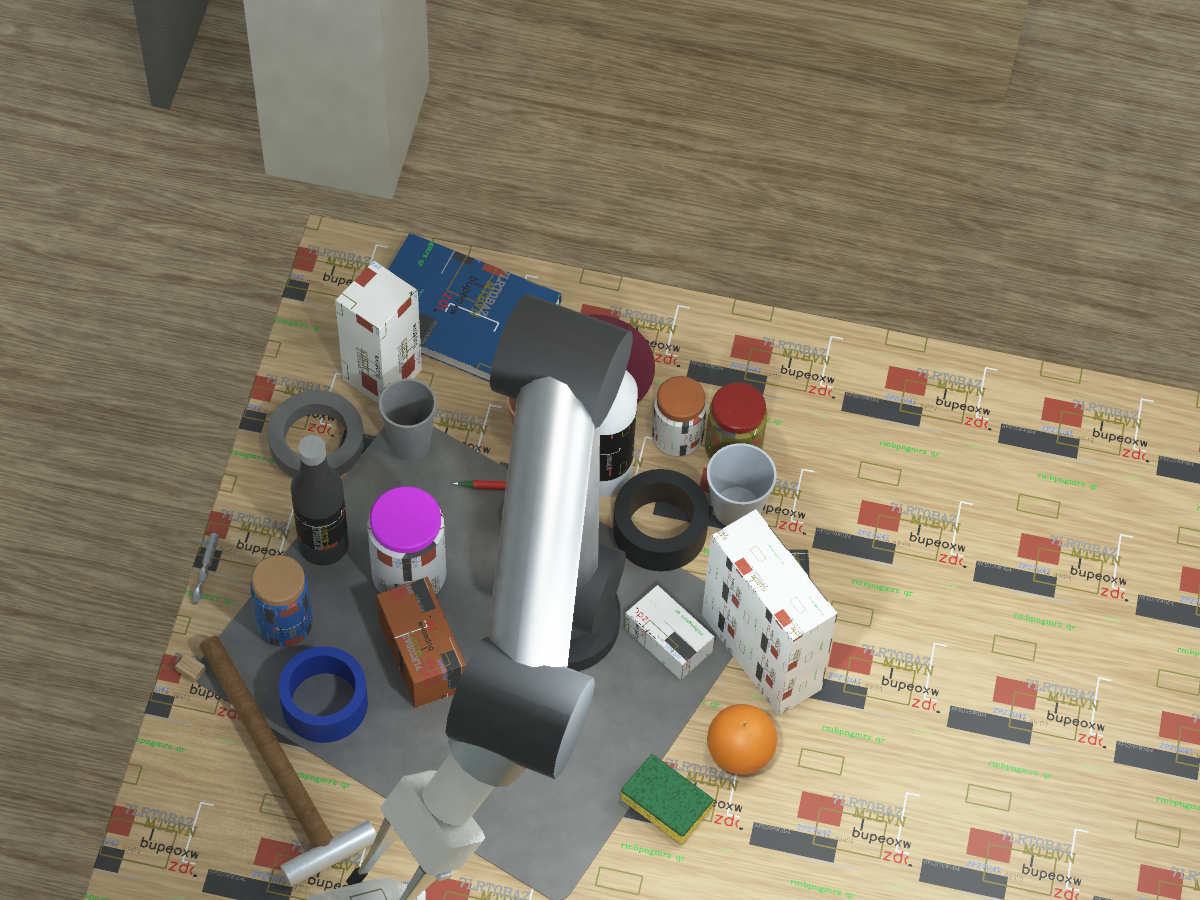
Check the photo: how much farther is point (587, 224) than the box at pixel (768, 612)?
1.54 m
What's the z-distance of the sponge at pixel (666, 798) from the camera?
3.33 m
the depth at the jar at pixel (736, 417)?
3.50 m
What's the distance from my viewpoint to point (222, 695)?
3.41 m
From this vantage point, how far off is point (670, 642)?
3.41 m
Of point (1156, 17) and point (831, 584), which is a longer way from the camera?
Point (1156, 17)
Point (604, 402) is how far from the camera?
2.90 m
